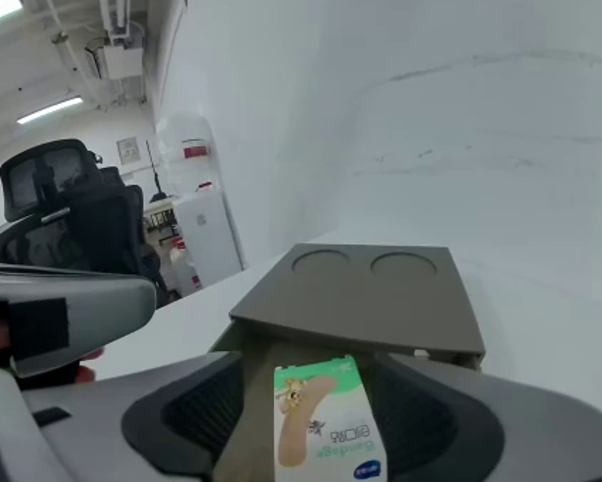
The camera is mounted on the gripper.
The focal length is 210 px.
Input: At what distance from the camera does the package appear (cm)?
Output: 11.1 cm.
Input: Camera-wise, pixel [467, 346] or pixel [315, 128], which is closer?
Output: Pixel [467, 346].
